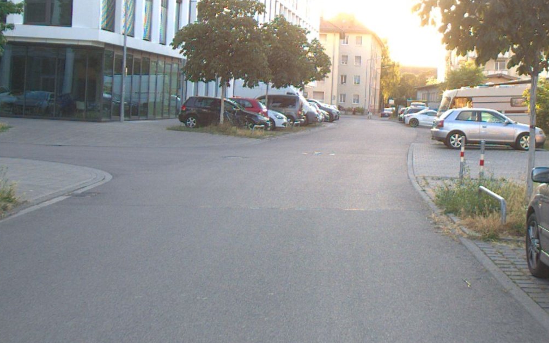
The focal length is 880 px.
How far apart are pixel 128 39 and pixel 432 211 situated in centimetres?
2994

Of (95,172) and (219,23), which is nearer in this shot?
(95,172)

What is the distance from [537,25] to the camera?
1101 centimetres

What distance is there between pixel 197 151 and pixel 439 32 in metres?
17.2

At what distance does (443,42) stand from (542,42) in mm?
1299

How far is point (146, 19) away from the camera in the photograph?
1739 inches

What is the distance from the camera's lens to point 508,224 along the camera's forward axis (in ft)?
35.7

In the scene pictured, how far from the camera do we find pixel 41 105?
46.3 m

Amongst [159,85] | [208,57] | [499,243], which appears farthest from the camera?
[159,85]

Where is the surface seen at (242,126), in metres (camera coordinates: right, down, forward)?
(-1.39, -1.90, 38.56)

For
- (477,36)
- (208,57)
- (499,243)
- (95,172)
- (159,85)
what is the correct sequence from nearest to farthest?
(499,243) → (477,36) → (95,172) → (208,57) → (159,85)

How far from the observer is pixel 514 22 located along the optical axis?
36.7ft

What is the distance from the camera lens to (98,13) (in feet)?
123

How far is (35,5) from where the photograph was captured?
3796 cm

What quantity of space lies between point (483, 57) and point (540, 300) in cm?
473

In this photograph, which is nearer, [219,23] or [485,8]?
[485,8]

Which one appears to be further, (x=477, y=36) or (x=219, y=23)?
(x=219, y=23)

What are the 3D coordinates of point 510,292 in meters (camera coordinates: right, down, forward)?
(2.07, 1.01, 7.71)

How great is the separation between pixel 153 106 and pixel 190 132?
19.9 meters

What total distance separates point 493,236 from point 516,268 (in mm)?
1799

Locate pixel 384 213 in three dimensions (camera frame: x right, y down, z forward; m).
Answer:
(1.65, 0.60, 13.17)

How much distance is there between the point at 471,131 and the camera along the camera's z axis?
3138 cm

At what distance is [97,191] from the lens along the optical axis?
51.7 feet
